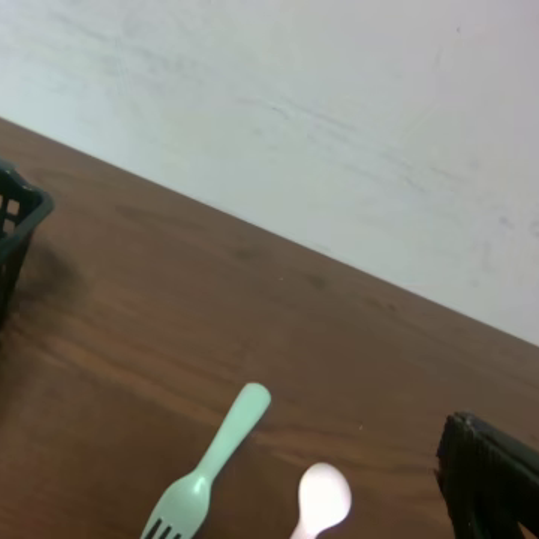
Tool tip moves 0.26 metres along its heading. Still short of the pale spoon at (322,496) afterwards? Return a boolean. false
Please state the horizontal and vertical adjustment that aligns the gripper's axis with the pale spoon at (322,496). right 7.3 centimetres; down 19.0 centimetres
